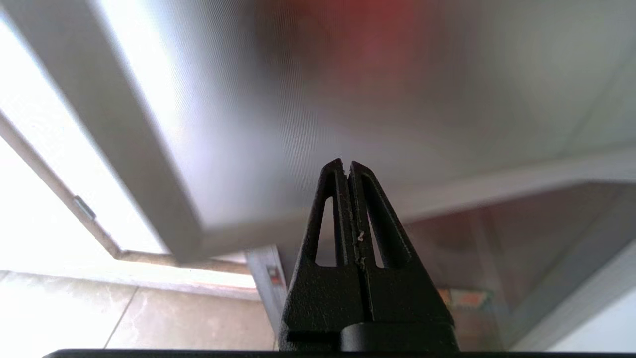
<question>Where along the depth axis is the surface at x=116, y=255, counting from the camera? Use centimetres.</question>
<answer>114.8 centimetres</answer>
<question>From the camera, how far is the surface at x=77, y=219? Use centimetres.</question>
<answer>99.2 centimetres</answer>
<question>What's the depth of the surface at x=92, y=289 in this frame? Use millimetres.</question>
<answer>1255 millimetres</answer>
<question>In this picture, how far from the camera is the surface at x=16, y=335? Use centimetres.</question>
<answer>114.5 centimetres</answer>
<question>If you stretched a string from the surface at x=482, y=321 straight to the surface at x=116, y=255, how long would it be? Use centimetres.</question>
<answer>117.9 centimetres</answer>
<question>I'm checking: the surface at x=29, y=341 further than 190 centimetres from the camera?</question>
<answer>no</answer>
